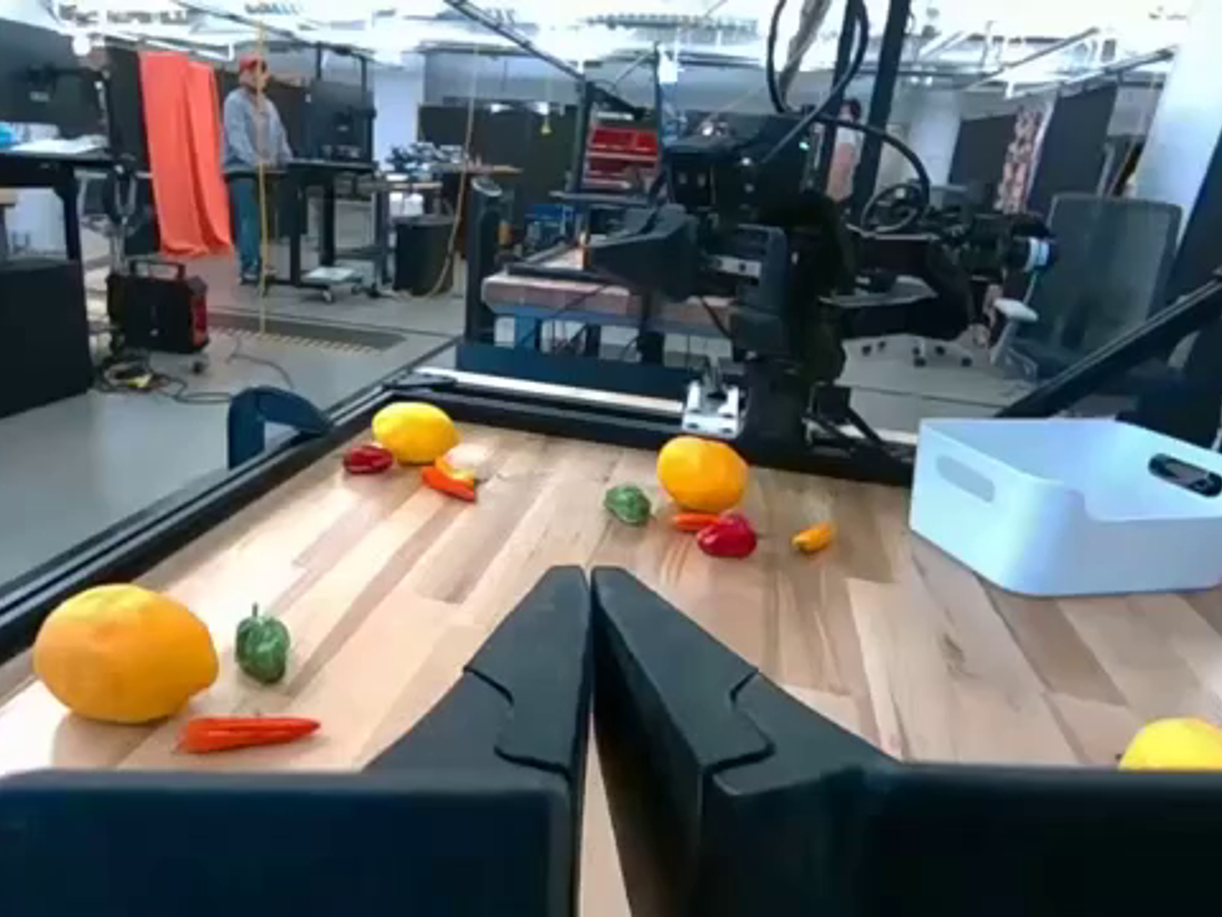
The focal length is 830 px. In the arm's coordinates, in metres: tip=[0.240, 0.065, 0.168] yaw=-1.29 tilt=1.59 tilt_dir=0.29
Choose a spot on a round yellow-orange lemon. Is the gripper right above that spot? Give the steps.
Round yellow-orange lemon: pixel (126, 661)
Spot straight below the gripper: below the image
Error right in the image ~ -0.167 m
Error up in the image ~ 0.197 m
Image right, in the arm's axes = (cos(yaw), sin(yaw)) = (cos(-1.29), sin(-1.29)) = (0.277, -0.961)
Image up, in the arm's axes = (-sin(yaw), cos(yaw)) = (0.961, 0.277)
Move = error right * image right + error up * image up = -0.167 * (0.277, -0.961) + 0.197 * (0.961, 0.277) = (0.143, 0.215) m
Target = tip + move = (0.240, 0.065) + (0.143, 0.215) = (0.383, 0.280) m
Length of the move = sqrt(0.143**2 + 0.215**2) = 0.258 m
Lined up (within 0.02 m)? 0.258 >= 0.02, so no
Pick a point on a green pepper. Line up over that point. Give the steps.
Green pepper: pixel (263, 632)
Spot straight below the gripper: below the image
Error right in the image ~ -0.128 m
Error up in the image ~ 0.252 m
Image right, in the arm's axes = (cos(yaw), sin(yaw)) = (cos(-1.29), sin(-1.29)) = (0.277, -0.961)
Image up, in the arm's axes = (-sin(yaw), cos(yaw)) = (0.961, 0.277)
Move = error right * image right + error up * image up = -0.128 * (0.277, -0.961) + 0.252 * (0.961, 0.277) = (0.207, 0.193) m
Target = tip + move = (0.240, 0.065) + (0.207, 0.193) = (0.447, 0.258) m
Length of the move = sqrt(0.207**2 + 0.193**2) = 0.283 m
Lined up to begin with (within 0.02 m)? 0.283 >= 0.02, so no
